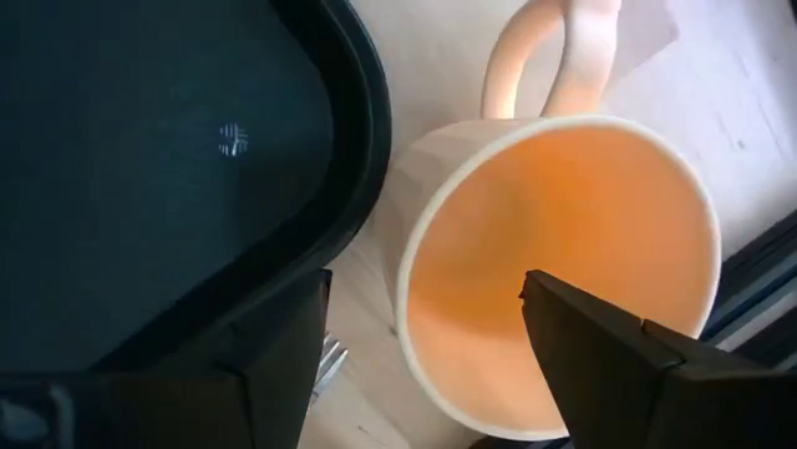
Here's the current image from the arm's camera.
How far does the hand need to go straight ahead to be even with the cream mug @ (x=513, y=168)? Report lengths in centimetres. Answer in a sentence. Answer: The approach depth from the fingertips to the cream mug @ (x=513, y=168) is about 6.8cm.
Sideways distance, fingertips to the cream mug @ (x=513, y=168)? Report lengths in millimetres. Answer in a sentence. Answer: In the left-right direction, the cream mug @ (x=513, y=168) is displaced from the claw by 37mm to the right.
